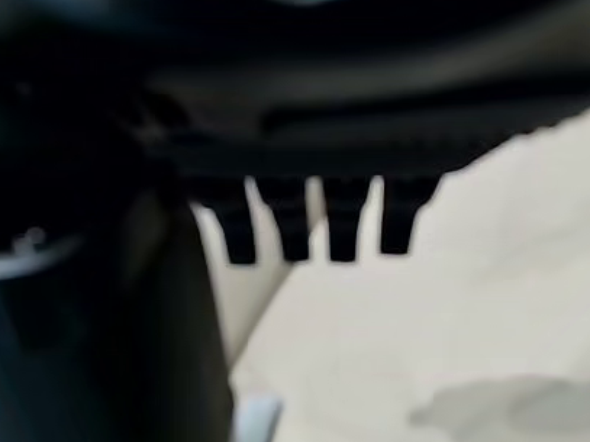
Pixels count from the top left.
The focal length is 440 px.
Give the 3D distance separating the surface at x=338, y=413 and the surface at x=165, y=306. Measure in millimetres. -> I get 270 millimetres.
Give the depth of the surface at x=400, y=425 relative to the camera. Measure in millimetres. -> Around 262 millimetres.
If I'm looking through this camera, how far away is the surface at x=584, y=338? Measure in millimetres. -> About 219 millimetres from the camera.
